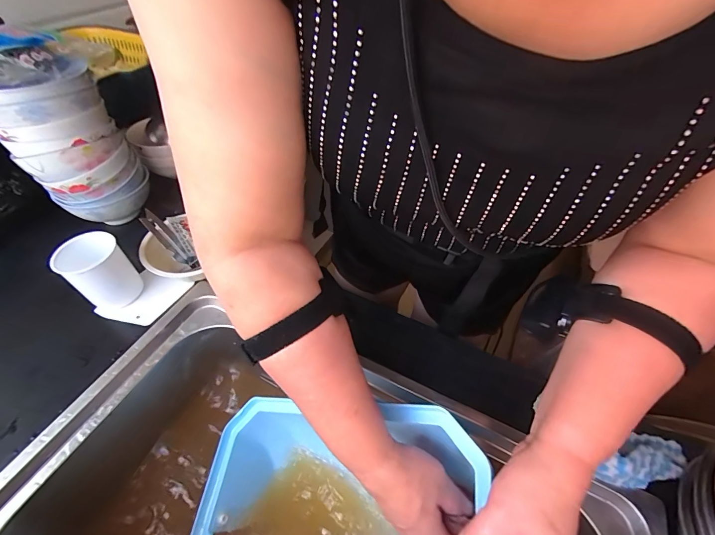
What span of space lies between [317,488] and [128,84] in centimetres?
66.7

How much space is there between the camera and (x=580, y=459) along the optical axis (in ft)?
0.811

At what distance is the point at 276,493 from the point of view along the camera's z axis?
455 millimetres

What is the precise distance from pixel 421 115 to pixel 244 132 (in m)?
0.102

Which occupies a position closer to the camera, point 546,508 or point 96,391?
point 546,508

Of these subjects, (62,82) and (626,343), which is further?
(62,82)

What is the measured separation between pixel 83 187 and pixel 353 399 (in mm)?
463

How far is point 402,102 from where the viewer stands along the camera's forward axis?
18.4 centimetres

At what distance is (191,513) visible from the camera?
428 millimetres

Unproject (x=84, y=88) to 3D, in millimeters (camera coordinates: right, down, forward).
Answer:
(-342, -224, 431)

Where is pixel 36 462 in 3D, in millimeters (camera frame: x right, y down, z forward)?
(-315, 192, 338)

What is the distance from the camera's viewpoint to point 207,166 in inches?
8.47

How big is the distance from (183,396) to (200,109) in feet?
1.415

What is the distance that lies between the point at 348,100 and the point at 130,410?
42.8 centimetres

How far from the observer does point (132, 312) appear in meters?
0.452

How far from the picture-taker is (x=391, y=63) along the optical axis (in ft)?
0.554

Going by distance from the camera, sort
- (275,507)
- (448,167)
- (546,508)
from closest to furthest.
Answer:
(448,167)
(546,508)
(275,507)

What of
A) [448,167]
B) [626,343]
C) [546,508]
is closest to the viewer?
[448,167]

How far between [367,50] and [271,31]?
0.052 meters

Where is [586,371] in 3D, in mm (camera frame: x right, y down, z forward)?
(179, 81, 268)

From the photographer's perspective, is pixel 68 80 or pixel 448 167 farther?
pixel 68 80

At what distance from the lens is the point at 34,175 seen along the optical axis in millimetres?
446

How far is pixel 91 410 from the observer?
37.4 cm
